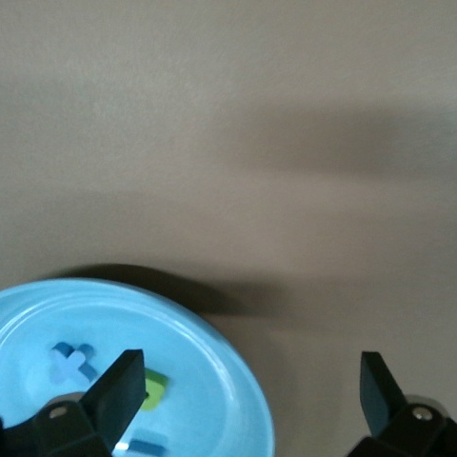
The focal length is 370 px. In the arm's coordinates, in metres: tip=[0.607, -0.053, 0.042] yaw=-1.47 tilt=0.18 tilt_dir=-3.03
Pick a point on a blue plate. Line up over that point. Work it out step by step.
Blue plate: pixel (211, 411)
Going straight down, the gripper lands at: (257, 316)
Gap right in the image ≈ -0.031 m
Gap up in the image ≈ -0.064 m
Image right, in the arm's axes = (cos(yaw), sin(yaw)) = (cos(-1.47), sin(-1.47)) = (0.101, -0.995)
Image up, in the arm's axes = (-sin(yaw), cos(yaw)) = (0.995, 0.101)
Move = gap right × image right + gap up × image up = -0.031 × (0.101, -0.995) + (-0.064) × (0.995, 0.101) = (-0.067, 0.024) m
Target = tip + move = (0.607, -0.053) + (-0.067, 0.024) = (0.540, -0.029) m
Length of the move = √((-0.067)² + 0.024²) = 0.071 m
Lined up already (within 0.02 m)? 0.071 ≥ 0.02, so no
